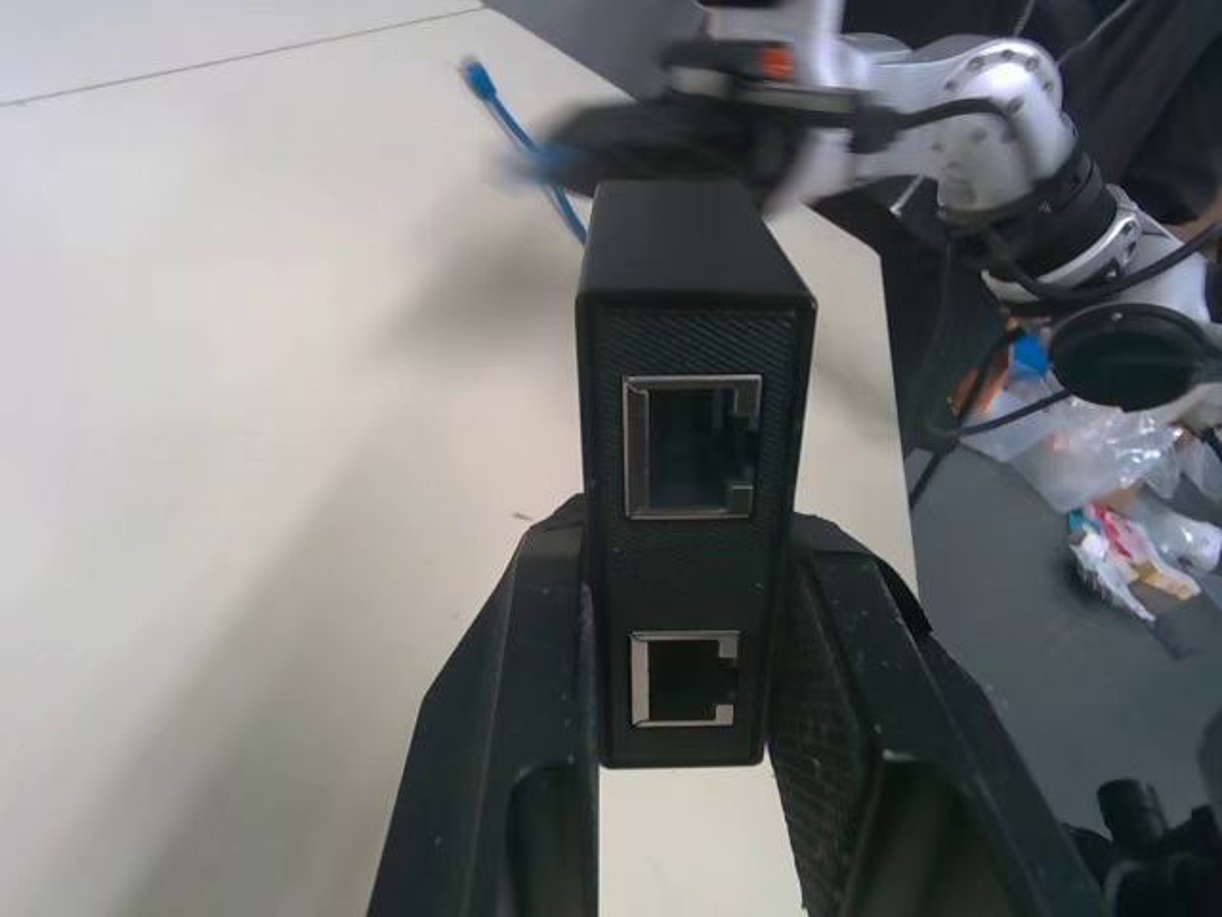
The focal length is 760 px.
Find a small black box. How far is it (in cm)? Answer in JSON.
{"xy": [694, 304], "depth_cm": 6.6}
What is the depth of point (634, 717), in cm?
8.2
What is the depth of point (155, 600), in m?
0.167
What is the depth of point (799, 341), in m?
0.068
